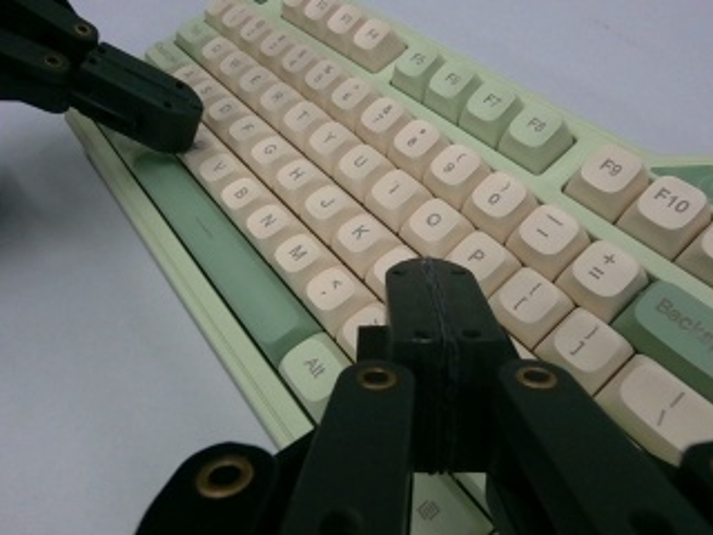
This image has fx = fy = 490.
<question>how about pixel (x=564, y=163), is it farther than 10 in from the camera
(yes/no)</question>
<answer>no</answer>
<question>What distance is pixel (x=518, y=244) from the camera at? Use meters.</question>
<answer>0.139</answer>
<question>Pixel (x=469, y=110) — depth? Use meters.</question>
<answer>0.165</answer>
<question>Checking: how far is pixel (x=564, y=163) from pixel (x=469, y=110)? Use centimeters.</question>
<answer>3.7</answer>
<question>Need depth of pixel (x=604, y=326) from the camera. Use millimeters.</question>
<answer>120</answer>
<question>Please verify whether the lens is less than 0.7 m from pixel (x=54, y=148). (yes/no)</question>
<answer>yes</answer>
